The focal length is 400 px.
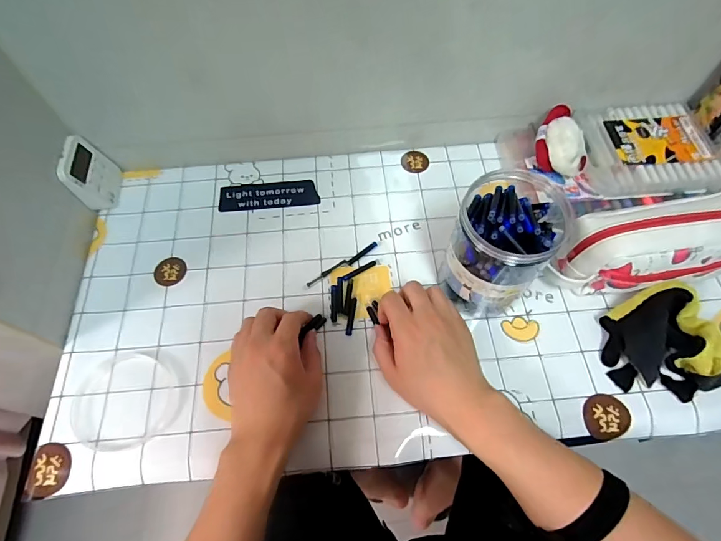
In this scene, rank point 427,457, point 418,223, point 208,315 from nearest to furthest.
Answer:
point 427,457
point 208,315
point 418,223

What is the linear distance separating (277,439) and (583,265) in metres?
0.37

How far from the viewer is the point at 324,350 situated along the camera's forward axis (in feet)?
1.51

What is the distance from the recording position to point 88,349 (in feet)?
1.52

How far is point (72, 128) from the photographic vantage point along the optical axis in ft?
1.72

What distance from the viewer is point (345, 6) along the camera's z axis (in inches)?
18.28

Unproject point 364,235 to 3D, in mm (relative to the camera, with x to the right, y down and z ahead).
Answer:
(6, -46, 535)

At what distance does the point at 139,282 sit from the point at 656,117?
2.385 ft

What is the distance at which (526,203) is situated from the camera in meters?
0.41

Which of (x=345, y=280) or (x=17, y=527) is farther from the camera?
(x=17, y=527)

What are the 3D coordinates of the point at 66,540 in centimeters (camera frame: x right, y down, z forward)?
(-74.2, 68.1, 101.3)

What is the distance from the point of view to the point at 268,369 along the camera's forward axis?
0.37 metres

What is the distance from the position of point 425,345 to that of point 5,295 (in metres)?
0.44

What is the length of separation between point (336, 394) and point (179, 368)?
18.2 centimetres

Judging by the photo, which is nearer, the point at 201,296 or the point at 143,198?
the point at 201,296

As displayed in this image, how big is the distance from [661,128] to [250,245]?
0.58 m

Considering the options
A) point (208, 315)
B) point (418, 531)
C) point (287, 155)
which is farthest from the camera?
point (418, 531)

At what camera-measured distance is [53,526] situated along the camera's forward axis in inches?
39.42

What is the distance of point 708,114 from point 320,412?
2.089 ft

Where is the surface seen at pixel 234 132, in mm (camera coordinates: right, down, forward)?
(-184, -201, 587)

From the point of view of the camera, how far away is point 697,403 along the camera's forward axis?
17.10 inches

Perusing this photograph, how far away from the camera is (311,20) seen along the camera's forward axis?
0.49 metres

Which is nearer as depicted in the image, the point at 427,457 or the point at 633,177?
the point at 427,457
